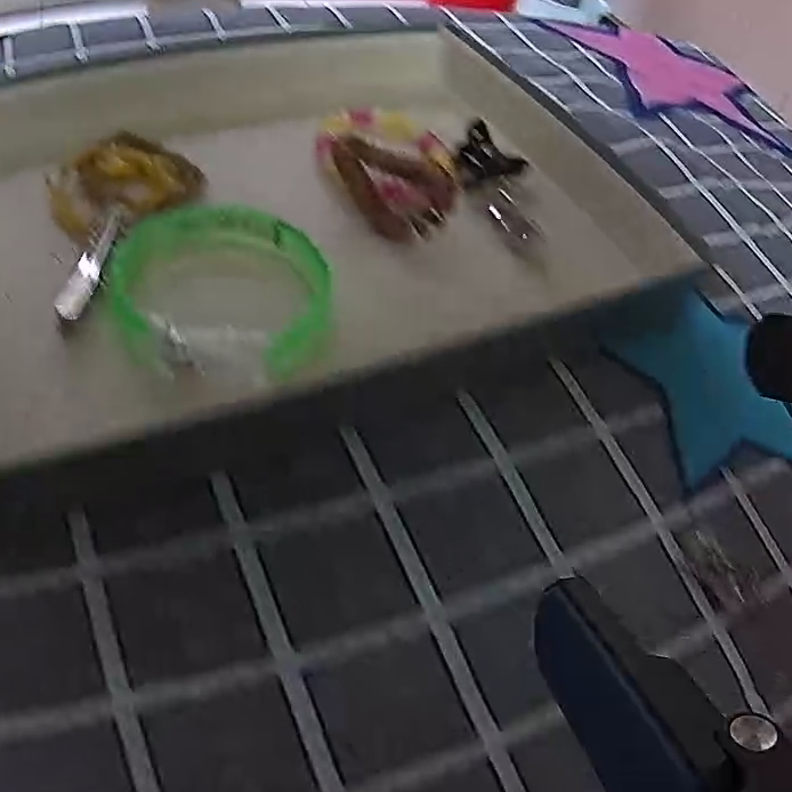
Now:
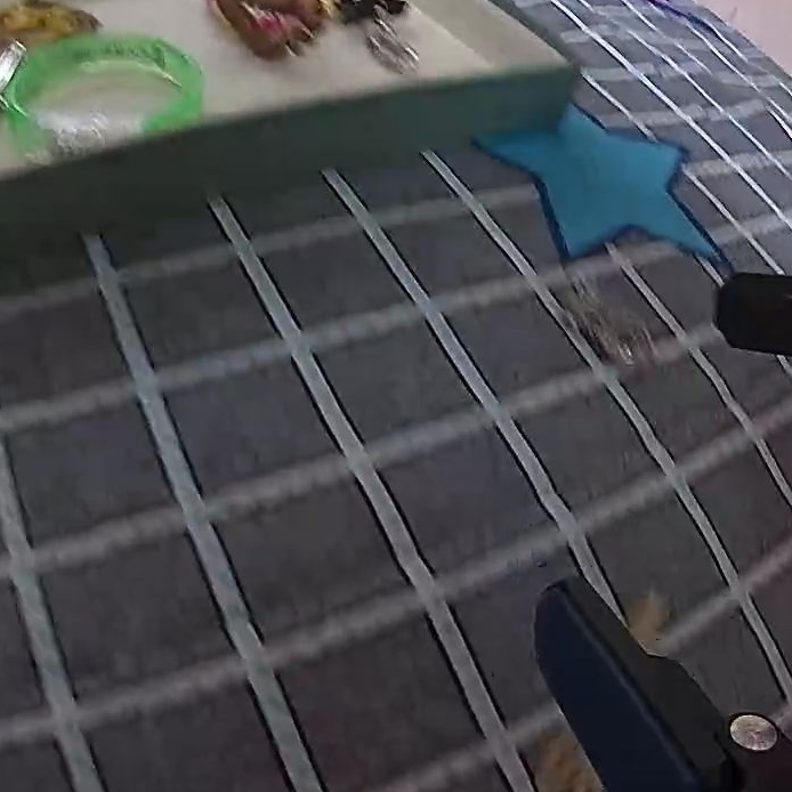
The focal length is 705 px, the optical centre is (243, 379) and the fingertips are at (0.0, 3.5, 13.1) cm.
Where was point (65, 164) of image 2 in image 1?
[191, 412]
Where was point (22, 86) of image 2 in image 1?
[126, 264]
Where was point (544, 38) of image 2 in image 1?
[674, 222]
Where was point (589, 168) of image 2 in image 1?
[708, 372]
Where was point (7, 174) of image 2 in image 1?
[125, 423]
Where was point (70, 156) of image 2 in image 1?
[193, 390]
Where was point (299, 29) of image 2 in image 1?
[425, 206]
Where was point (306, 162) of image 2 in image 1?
[441, 386]
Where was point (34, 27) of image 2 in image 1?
[133, 177]
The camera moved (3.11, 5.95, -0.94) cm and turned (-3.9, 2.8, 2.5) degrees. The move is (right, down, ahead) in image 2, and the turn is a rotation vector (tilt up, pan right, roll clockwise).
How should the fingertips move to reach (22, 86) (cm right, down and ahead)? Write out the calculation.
Match in image 1: (126, 264)
Lens distortion: too large to triangulate
Estimated depth ≈ 24.6 cm
Right of the camera ≈ -8.5 cm
Down from the camera ≈ -11.3 cm
Offset = (right, down, depth) - fingertips = (-8.5, -11.3, 24.6) - (0.0, 3.5, 13.1) = (-8.5, -14.8, 11.5) cm
Between the fingers? no
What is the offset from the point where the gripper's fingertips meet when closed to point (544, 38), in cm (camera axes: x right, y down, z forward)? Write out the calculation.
Match in image 1: (674, 222)
Lens distortion: too large to triangulate
Estimated depth ≈ 26.3 cm
Right of the camera ≈ 13.2 cm
Down from the camera ≈ -15.0 cm
Offset = (right, down, depth) - fingertips = (13.2, -15.0, 26.3) - (0.0, 3.5, 13.1) = (13.2, -18.5, 13.2) cm
Between the fingers? no
